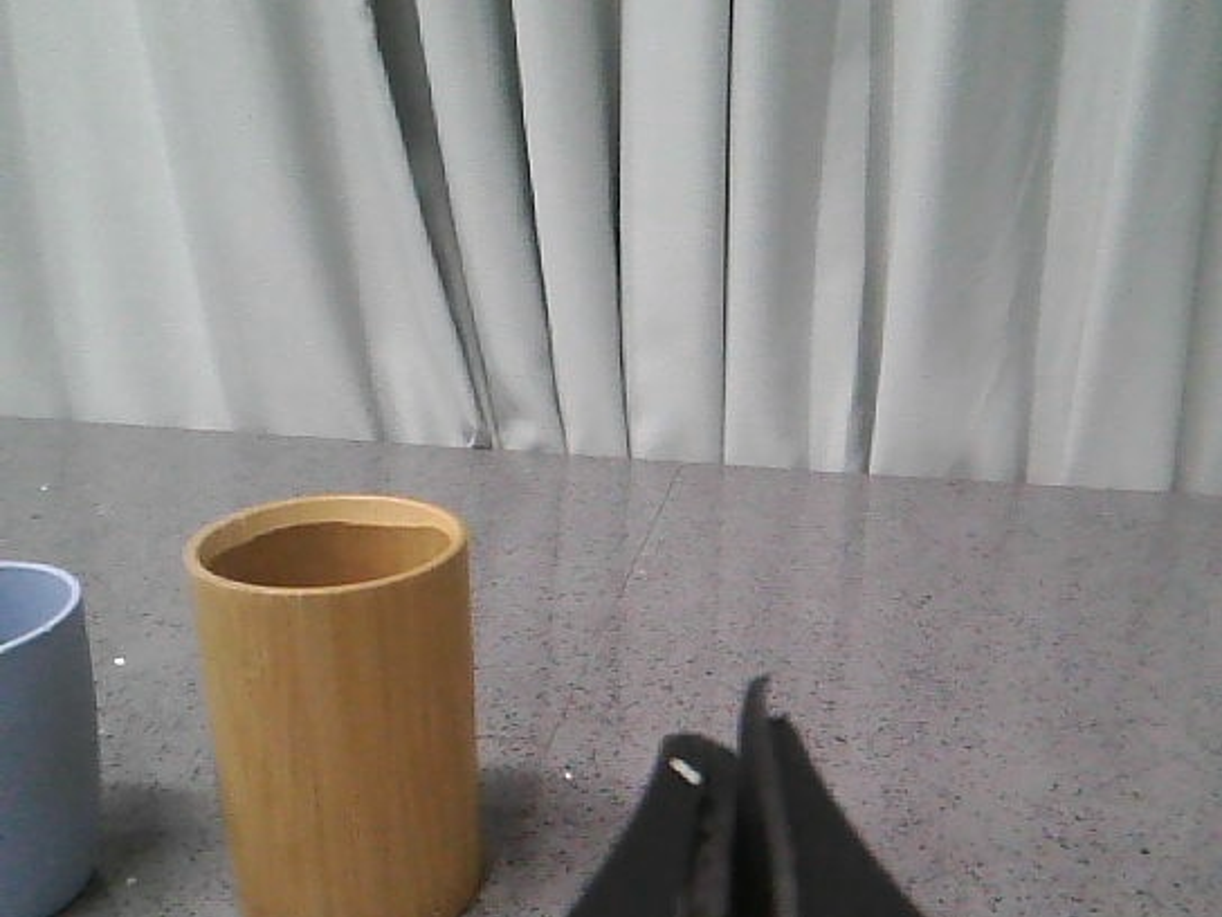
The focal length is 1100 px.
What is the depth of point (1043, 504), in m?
0.763
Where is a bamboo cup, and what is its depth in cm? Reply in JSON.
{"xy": [331, 598], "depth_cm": 30.7}
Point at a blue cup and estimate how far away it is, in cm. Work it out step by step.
Location: (48, 688)
Endpoints: (49, 567), (49, 915)
Span in pixels = 915 - 567 = 348 px
Actual span ≈ 11.3 cm
Depth = focal length · actual span / span in pixels = 1100 · 11.3 / 348 = 35.7 cm
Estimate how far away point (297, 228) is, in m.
0.796
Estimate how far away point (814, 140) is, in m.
0.745
